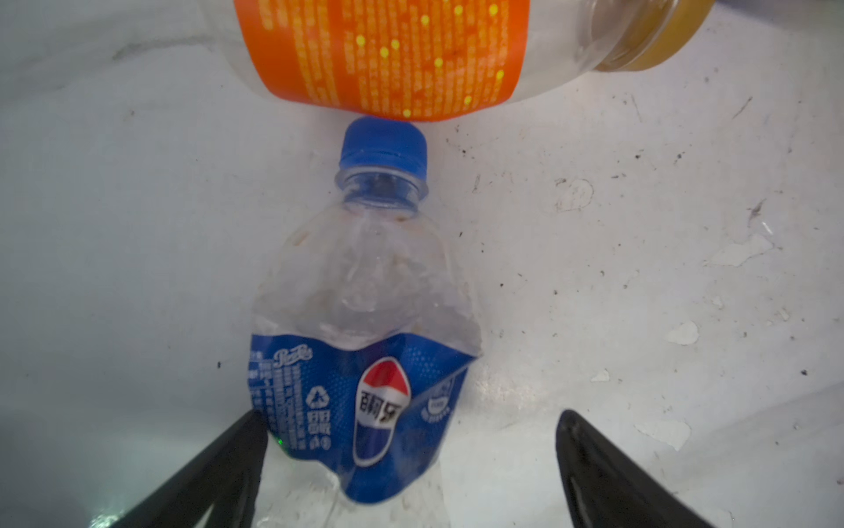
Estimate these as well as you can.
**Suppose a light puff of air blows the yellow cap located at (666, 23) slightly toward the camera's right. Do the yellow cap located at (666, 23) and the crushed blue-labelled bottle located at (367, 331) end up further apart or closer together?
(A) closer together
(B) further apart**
(B) further apart

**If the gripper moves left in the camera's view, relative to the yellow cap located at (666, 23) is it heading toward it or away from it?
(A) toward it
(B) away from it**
(B) away from it

